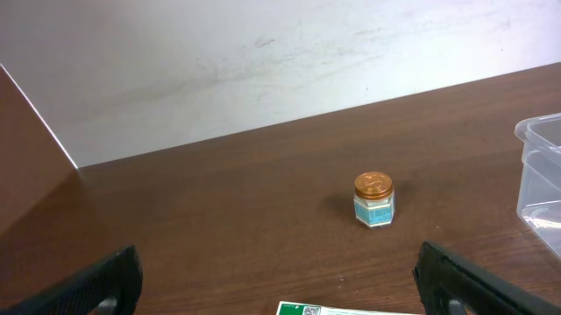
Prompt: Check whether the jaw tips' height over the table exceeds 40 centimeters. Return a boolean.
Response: false

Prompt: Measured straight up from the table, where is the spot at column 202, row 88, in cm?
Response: 11.2 centimeters

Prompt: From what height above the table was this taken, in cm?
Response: 24.8 centimeters

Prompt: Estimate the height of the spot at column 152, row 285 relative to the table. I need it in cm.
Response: 0.0 centimeters

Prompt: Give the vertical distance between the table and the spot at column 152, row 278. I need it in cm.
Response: 0.0 centimeters

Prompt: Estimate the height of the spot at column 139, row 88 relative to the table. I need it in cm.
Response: 14.3 centimeters

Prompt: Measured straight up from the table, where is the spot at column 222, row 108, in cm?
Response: 6.2 centimeters

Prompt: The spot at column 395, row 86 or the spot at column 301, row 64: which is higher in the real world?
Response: the spot at column 301, row 64

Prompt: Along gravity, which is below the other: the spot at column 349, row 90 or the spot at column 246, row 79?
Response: the spot at column 349, row 90

